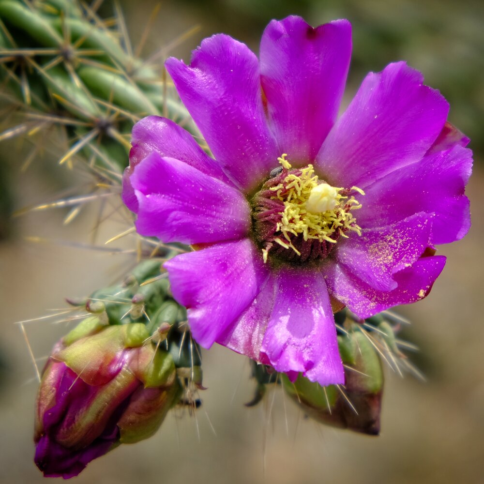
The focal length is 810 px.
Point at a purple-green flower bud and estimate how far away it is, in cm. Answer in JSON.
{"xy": [100, 395], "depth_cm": 14.8}
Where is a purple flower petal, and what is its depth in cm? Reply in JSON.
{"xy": [227, 107], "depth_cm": 15.1}
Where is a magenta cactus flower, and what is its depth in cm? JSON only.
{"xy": [297, 193], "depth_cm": 16.0}
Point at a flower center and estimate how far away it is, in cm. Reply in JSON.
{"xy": [302, 214], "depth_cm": 15.8}
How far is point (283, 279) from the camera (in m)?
0.156
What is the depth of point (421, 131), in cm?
15.3
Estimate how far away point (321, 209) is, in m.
0.154
